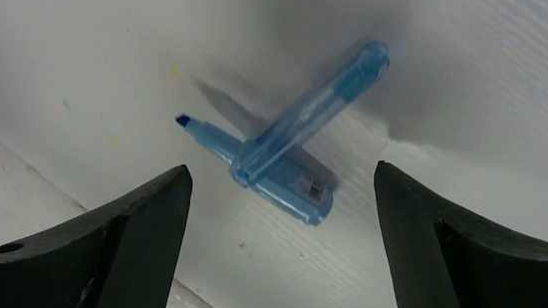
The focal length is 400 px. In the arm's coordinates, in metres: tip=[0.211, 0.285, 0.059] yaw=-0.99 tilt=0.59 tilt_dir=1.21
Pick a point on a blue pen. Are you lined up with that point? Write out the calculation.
Blue pen: at (321, 104)
Where the gripper would land: (308, 140)
Offset right in the image ≈ 0.007 m
Offset up in the image ≈ 0.019 m
Image right, in the arm's axes = (cos(yaw), sin(yaw)) = (cos(-0.99), sin(-0.99)) = (0.549, -0.836)
Image up, in the arm's axes = (-sin(yaw), cos(yaw)) = (0.836, 0.549)
Move = offset right · image right + offset up · image up = 0.007 · (0.549, -0.836) + 0.019 · (0.836, 0.549) = (0.020, 0.005) m
Goal = tip + move = (0.211, 0.285) + (0.020, 0.005) = (0.231, 0.290) m
Length of the move = √(0.020² + 0.005²) = 0.021 m
Lined up (within 0.02 m)? 0.021 ≥ 0.02, so no
